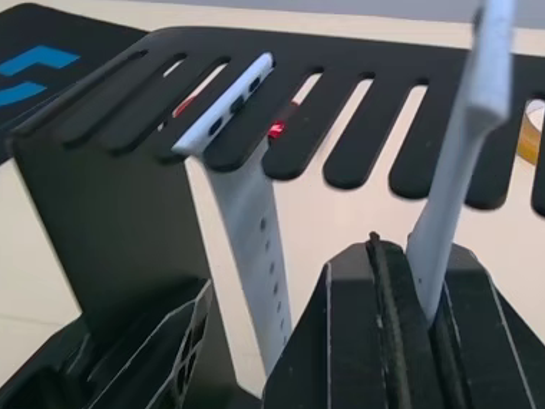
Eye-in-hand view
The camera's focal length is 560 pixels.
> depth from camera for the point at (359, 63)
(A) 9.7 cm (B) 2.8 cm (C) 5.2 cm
A
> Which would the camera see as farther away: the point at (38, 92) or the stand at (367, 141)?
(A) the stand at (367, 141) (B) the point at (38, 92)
B
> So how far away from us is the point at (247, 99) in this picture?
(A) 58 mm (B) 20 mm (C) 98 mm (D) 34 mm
C
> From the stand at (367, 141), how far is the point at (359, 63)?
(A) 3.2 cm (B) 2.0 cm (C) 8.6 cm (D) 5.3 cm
B
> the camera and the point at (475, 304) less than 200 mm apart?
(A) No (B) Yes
B
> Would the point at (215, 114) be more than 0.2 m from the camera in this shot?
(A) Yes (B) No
B
